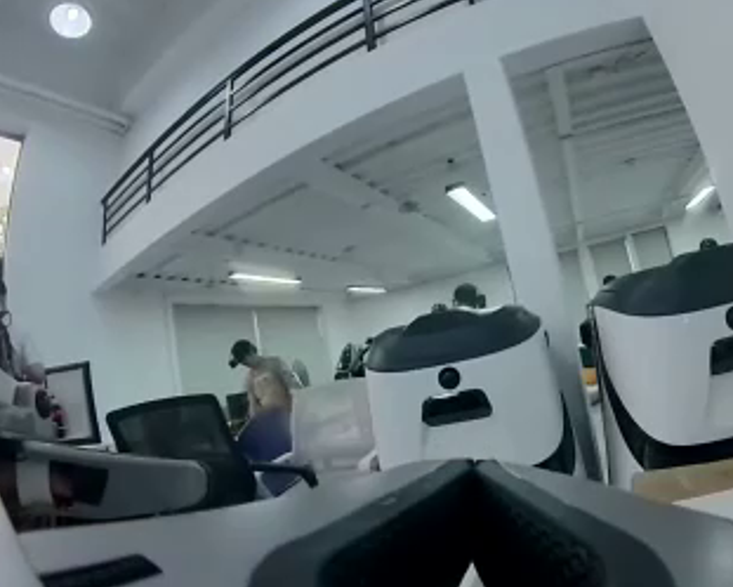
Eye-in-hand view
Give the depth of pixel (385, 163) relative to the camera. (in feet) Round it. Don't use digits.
eleven feet

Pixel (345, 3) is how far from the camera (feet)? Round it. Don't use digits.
eight feet

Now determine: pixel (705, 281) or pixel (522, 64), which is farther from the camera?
pixel (522, 64)

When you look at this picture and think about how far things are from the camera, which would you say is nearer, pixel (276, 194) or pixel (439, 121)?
pixel (439, 121)

